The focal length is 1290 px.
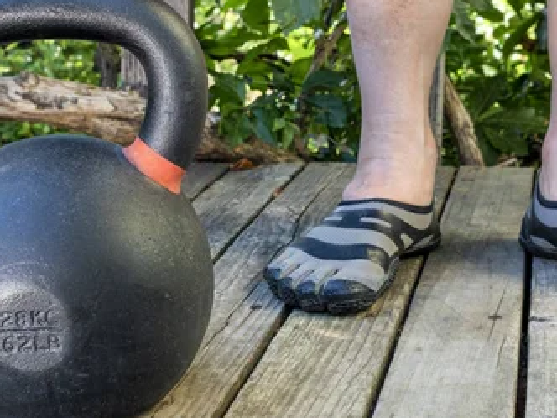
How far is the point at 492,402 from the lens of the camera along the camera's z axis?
1576mm

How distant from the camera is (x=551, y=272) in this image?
2151 millimetres

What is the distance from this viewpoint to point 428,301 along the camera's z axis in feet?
6.56

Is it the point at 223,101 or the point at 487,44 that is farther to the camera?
the point at 487,44

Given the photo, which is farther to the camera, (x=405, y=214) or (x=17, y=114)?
(x=17, y=114)

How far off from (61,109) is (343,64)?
0.80 meters

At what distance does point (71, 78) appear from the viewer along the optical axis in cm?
475

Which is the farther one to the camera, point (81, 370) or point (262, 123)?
point (262, 123)

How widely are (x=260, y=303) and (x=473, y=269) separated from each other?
1.34 ft

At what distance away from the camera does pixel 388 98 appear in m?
2.21

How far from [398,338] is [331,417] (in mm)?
316

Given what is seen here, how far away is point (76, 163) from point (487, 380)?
1.97 feet

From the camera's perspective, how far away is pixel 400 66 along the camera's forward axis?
219cm

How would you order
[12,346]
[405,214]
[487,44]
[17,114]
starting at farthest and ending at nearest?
1. [487,44]
2. [17,114]
3. [405,214]
4. [12,346]

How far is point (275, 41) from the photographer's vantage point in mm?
3341

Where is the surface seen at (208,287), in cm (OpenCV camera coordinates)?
(-8, 9, 153)

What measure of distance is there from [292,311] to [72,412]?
22.6 inches

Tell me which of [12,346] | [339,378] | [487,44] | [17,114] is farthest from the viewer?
[487,44]

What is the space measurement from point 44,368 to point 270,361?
41cm

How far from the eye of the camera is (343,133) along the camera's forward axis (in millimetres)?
3431

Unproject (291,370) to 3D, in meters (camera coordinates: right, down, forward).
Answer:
(0.02, 0.21, 1.70)

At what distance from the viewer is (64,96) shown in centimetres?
303

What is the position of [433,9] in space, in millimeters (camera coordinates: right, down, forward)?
(263, -338, 2177)
